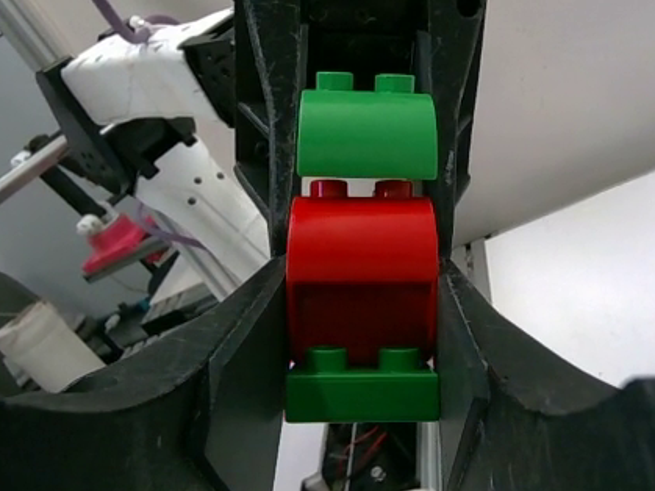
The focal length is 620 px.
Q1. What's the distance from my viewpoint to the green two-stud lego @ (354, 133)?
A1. 141 mm

